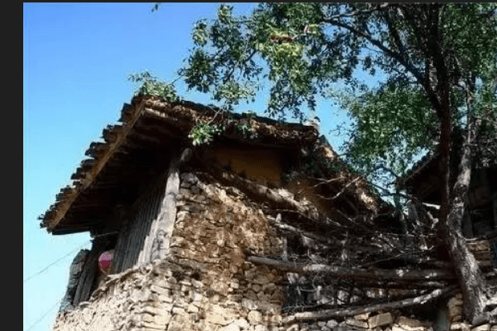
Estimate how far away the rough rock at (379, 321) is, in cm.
712.5
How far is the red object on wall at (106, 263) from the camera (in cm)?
840.6
